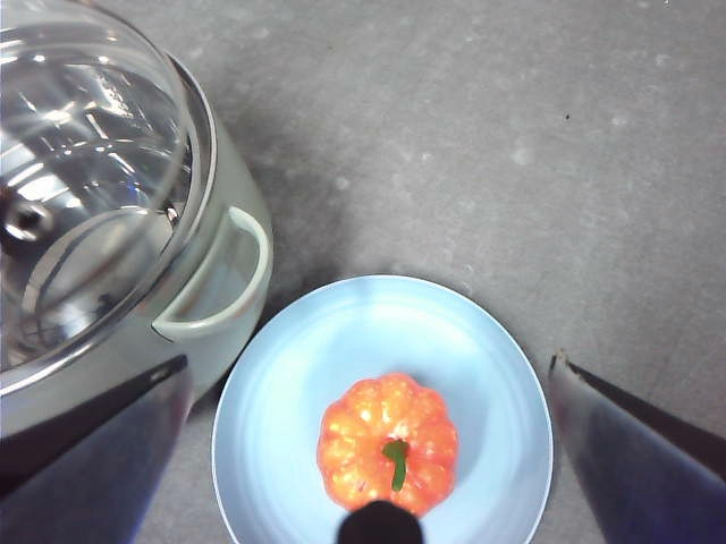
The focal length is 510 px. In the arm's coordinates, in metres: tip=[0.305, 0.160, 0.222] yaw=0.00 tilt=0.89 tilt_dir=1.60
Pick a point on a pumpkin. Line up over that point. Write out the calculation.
Pumpkin: pixel (388, 445)
Where the gripper would land: (378, 466)
Gap right in the picture ≈ 0.005 m
Gap up in the picture ≈ 0.009 m
Picture right, in the arm's axes = (cos(yaw), sin(yaw)) = (cos(0.00), sin(0.00)) = (1.000, 0.000)
Picture up, in the arm's axes = (-sin(yaw), cos(yaw)) = (0.000, 1.000)
Move = gap right * picture right + gap up * picture up = 0.005 * (1.000, 0.000) + 0.009 * (0.000, 1.000) = (0.005, 0.009) m
Goal = tip + move = (0.305, 0.160) + (0.005, 0.009) = (0.310, 0.169) m
Distance to move = sqrt(0.005^2 + 0.009^2) = 0.010 m
Lined up before moving (within 0.02 m)? 0.010 < 0.02, so yes
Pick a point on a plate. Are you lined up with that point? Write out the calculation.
Plate: pixel (285, 387)
Where the gripper would land: (378, 466)
Gap right in the picture ≈ -0.063 m
Gap up in the picture ≈ 0.058 m
Picture right, in the arm's axes = (cos(yaw), sin(yaw)) = (cos(0.00), sin(0.00)) = (1.000, 0.000)
Picture up, in the arm's axes = (-sin(yaw), cos(yaw)) = (0.000, 1.000)
Move = gap right * picture right + gap up * picture up = -0.063 * (1.000, 0.000) + 0.058 * (0.000, 1.000) = (-0.063, 0.058) m
Goal = tip + move = (0.305, 0.160) + (-0.063, 0.058) = (0.242, 0.218) m
Distance to move = sqrt((-0.063)^2 + 0.058^2) = 0.086 m
Lined up (within 0.02 m)? 0.086 >= 0.02, so no
